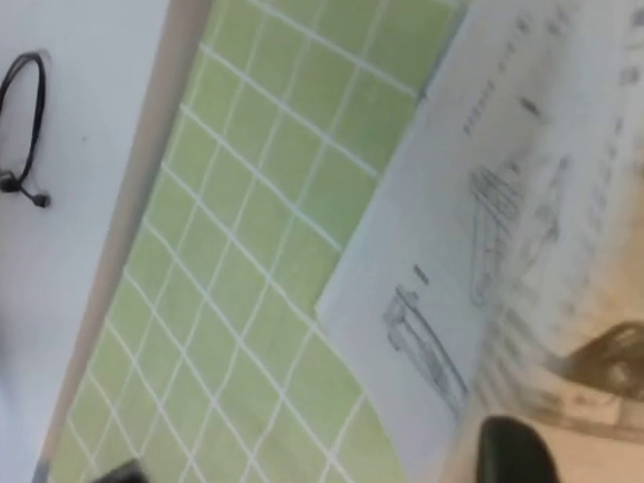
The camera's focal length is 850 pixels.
Query: How far away does point (63, 415) sit from the point where this was shot?
Result: About 65.0 cm
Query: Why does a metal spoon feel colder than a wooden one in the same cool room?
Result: Metal conducts heat away from your hand faster than wood does.
Query: Farther one, point (513, 178) or point (392, 255)?
Result: Point (392, 255)
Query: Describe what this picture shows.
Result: A blurry, tilted close-up shows printed pages with line drawings lying on a green surface with a white grid, beside a pale area with a thin black cord on it.
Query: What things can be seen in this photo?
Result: Printed paper with drawings, green checked surface, black cord, dark gripper tips
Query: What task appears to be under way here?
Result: The gripper seems to be handling or turning printed pages.
Query: Determine whether point (118, 52) or point (496, 70) is closer to the camera.
Result: Point (496, 70)
Query: In terms of distance from the camera, does point (294, 427) exceed the point at (521, 168)? Write 1 for yes and 0 for no.
Result: 1
